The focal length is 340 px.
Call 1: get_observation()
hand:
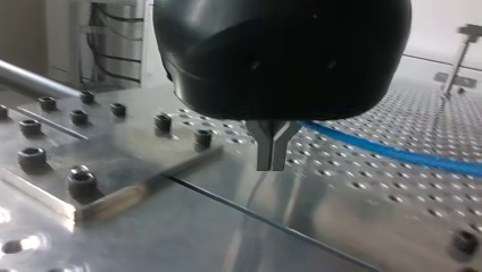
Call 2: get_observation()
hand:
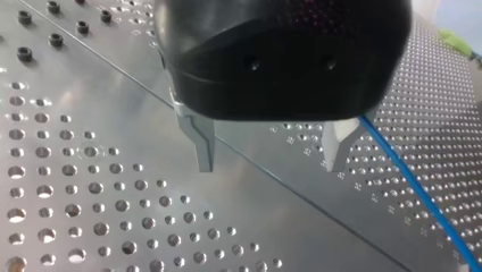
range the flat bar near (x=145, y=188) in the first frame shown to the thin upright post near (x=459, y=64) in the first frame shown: 59.4 cm
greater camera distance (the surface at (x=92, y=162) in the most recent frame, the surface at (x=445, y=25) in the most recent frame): the surface at (x=445, y=25) in the most recent frame
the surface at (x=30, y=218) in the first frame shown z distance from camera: 12.1 cm
